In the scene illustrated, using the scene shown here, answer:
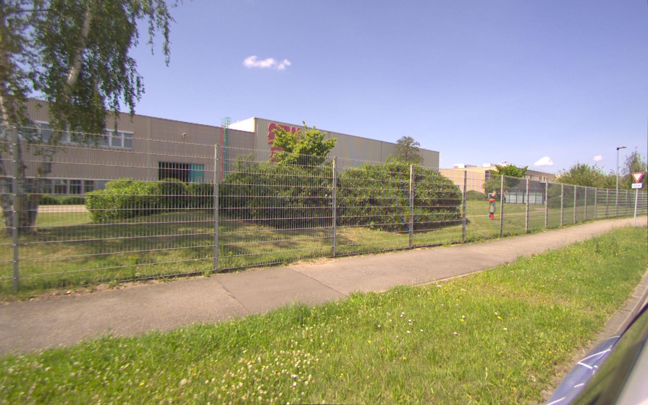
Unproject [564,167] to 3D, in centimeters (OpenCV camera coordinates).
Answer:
(3003, -372, 4102)

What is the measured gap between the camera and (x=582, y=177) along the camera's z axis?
37.5m

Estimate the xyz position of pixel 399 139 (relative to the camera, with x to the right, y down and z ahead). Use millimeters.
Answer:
(16955, -12017, 71108)

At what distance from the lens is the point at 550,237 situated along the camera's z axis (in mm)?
11956

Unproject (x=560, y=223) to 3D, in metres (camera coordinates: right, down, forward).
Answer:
(11.48, 1.14, 15.97)

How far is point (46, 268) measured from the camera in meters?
5.04

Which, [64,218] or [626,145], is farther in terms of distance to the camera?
[626,145]

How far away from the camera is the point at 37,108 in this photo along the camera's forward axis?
23.5ft

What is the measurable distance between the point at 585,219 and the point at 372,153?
50.0 meters

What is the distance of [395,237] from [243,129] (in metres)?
45.9

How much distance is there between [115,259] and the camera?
572cm

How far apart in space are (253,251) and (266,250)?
0.82 feet

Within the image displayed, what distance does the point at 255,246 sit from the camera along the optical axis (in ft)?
23.8

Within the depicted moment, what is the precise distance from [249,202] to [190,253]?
8.11 ft

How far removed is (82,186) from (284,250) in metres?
38.3

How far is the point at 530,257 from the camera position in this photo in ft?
25.4

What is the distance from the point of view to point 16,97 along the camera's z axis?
6.78m

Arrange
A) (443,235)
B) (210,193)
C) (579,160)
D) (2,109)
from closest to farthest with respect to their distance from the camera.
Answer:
(2,109)
(210,193)
(443,235)
(579,160)

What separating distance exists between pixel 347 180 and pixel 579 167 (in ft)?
136

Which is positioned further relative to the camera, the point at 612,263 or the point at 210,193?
the point at 210,193

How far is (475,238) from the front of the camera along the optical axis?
34.0 feet

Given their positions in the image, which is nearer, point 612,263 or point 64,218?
point 612,263

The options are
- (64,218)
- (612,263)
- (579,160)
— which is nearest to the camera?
(612,263)
